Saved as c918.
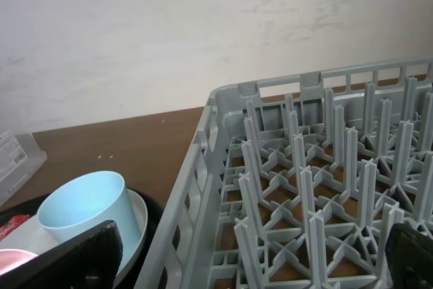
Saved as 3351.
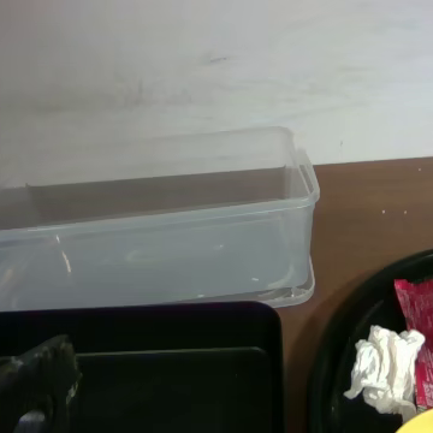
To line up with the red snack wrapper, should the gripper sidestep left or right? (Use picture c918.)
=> Left
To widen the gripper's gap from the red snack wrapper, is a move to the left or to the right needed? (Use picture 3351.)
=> Left
